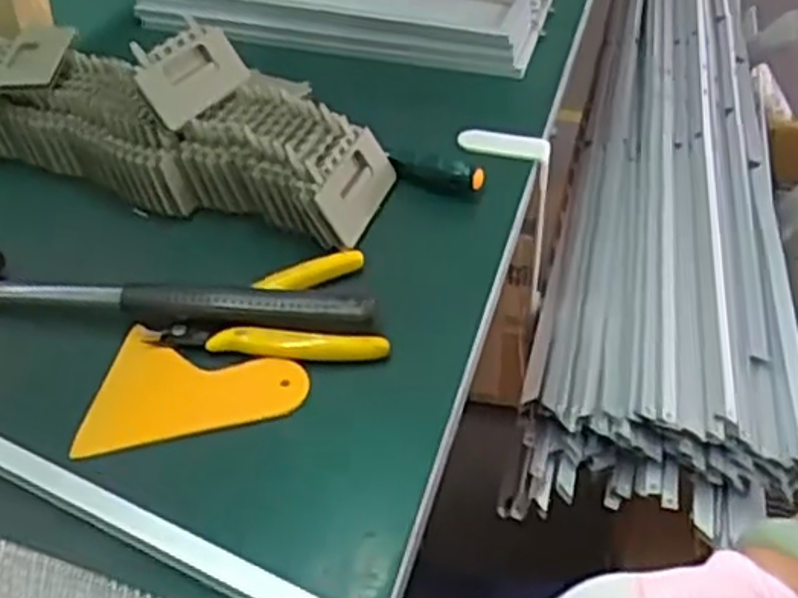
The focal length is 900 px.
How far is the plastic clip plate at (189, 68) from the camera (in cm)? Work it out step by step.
Edges: (143, 97), (228, 38)
Physical size ≈ 6.4 cm
Size in pixels = √((228 - 143)² + (97 - 38)²) = 103 px
Depth = focal length · physical size / size in pixels = 900 · 6.4 / 103 = 55.9 cm
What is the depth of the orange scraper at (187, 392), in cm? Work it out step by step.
Edges: (77, 429), (310, 379)
Physical size ≈ 11.6 cm
Size in pixels = √((310 - 77)² + (429 - 379)²) = 238 px
Depth = focal length · physical size / size in pixels = 900 · 11.6 / 238 = 43.9 cm
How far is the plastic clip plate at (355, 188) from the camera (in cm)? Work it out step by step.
Edges: (390, 160), (333, 245)
Physical size ≈ 6.3 cm
Size in pixels = √((390 - 333)² + (245 - 160)²) = 102 px
Depth = focal length · physical size / size in pixels = 900 · 6.3 / 102 = 55.6 cm
